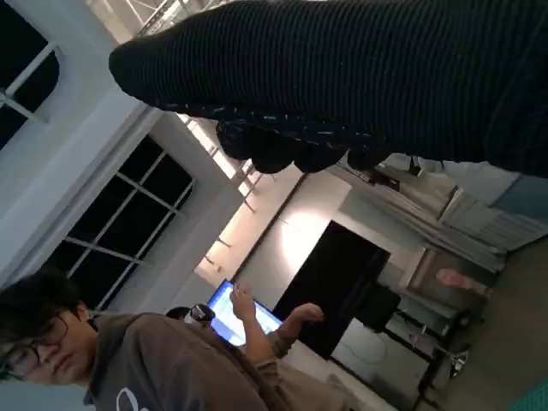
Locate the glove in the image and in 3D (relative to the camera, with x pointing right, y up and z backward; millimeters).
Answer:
(342,77), at (12, 23, -61)

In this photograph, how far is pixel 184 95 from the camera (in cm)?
7.8

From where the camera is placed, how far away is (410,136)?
0.199ft

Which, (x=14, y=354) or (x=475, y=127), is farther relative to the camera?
(x=14, y=354)

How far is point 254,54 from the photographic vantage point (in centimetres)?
6.7

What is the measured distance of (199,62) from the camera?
0.073 m

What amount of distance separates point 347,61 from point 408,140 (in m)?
0.018

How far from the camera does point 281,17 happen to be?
0.213ft

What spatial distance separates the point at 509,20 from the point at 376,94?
2.0 centimetres

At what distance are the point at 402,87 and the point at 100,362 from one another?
0.765 metres

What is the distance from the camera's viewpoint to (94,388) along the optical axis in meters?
0.656

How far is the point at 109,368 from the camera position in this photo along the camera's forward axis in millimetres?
646

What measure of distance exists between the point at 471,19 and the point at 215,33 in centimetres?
4.6

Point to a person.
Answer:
[110,360]

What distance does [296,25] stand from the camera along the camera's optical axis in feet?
0.209

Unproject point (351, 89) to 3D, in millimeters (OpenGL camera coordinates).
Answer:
(14, 20, -61)

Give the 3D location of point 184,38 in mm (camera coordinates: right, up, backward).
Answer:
(-19, 36, -74)

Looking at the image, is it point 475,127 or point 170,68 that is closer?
point 475,127
